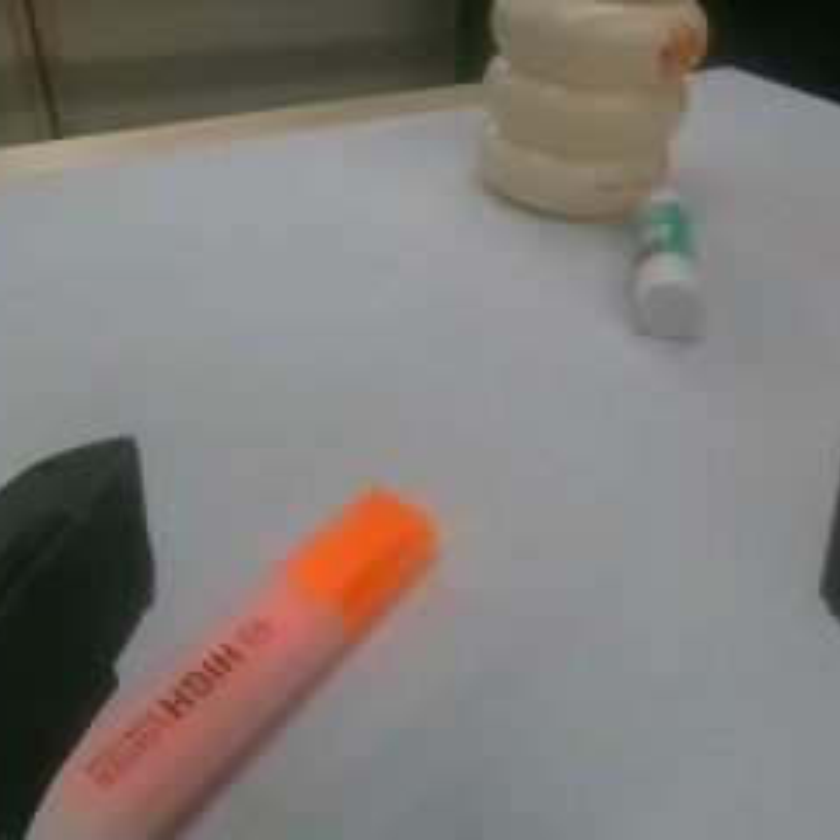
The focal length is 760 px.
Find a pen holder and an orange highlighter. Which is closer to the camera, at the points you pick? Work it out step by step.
Pen holder: pixel (586, 89), depth ~ 34.8 cm
Orange highlighter: pixel (162, 743), depth ~ 15.1 cm
Compare the depths: 15.1 < 34.8
Answer: orange highlighter
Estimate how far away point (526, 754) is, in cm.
17.0
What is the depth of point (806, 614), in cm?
20.6
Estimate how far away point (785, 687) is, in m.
0.188
